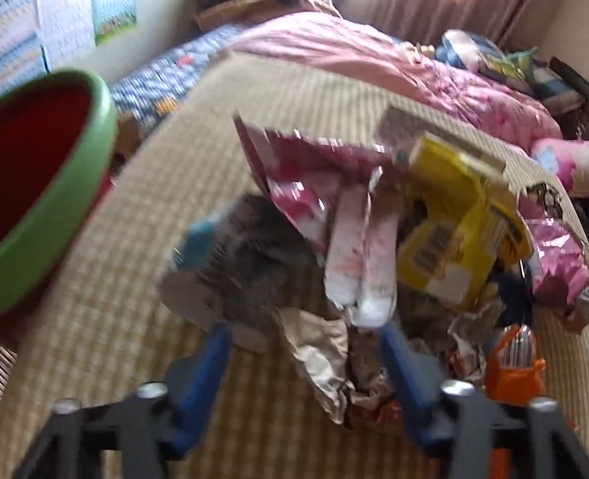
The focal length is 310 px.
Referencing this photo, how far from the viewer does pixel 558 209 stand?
253mm

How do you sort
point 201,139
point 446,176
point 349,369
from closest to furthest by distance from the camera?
point 349,369, point 446,176, point 201,139

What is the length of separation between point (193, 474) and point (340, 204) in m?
0.165

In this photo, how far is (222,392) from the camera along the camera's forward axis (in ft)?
0.458

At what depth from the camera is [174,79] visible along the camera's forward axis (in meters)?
0.910

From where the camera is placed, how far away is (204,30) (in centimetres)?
146.0

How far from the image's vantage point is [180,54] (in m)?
1.042

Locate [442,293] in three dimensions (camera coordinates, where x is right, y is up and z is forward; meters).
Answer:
(0.070, -0.025, 0.135)

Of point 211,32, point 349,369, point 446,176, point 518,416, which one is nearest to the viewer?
point 518,416

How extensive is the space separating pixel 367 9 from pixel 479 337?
9.397 feet

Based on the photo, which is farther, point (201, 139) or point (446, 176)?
point (201, 139)

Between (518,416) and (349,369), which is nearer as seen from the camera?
(518,416)

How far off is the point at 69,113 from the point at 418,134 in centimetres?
31.3

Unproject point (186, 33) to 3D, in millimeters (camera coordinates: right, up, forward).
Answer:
(-957, 1798, 2158)

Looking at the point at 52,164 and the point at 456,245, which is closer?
the point at 456,245

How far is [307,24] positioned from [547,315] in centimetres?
125.4

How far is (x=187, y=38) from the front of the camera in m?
2.206

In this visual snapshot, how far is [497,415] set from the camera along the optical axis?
0.059 meters

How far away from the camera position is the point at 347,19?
2.203 meters

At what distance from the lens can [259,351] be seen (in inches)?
5.95

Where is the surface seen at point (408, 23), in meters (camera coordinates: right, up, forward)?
(0.953, 1.871, 2.072)

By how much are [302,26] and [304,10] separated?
498 mm

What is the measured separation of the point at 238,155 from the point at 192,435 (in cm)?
20.9
